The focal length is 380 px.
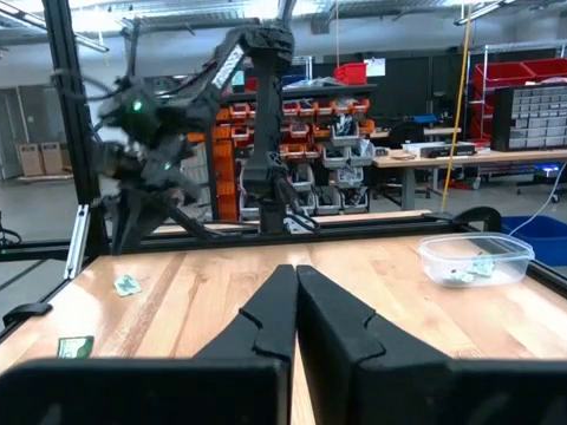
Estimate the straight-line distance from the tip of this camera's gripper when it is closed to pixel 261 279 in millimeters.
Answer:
505

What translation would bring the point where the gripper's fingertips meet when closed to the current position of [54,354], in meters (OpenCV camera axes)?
(-0.268, 0.146, 0.312)

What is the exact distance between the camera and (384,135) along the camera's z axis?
11.197 ft

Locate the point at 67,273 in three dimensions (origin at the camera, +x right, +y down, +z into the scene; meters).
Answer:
(-0.381, 0.108, 0.645)

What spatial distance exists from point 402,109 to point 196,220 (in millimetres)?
4229

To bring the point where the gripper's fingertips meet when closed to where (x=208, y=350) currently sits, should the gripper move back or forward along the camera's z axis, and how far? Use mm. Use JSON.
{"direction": "back", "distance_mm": 50}

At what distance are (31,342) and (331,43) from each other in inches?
191.49

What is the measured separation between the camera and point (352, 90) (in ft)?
7.101

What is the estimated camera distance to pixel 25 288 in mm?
2730

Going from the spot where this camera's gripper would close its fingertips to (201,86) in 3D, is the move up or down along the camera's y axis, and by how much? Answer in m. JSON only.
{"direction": "up", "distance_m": 0.215}

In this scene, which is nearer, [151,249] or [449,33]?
[151,249]

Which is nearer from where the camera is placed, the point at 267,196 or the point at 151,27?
the point at 267,196

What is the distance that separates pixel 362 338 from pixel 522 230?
10.346ft

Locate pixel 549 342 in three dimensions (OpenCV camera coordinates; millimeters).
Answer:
(279, 137, 418)

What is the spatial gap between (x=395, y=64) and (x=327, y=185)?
2816mm

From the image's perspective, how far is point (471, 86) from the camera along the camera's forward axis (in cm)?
377.3

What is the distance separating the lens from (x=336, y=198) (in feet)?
7.654

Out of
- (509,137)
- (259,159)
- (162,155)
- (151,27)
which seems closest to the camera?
(162,155)

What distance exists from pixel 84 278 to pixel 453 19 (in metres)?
5.302

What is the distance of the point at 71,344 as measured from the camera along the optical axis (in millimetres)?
441

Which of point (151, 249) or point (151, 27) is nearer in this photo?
point (151, 249)

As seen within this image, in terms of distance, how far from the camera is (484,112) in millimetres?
3614

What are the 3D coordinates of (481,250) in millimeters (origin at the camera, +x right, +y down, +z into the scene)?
(324, 63, 650)

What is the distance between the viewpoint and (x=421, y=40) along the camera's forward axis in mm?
4738

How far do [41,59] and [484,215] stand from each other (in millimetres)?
5483

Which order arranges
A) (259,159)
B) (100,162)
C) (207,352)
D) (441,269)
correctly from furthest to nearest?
(259,159) > (441,269) > (100,162) > (207,352)

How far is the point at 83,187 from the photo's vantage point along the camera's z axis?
0.709 meters
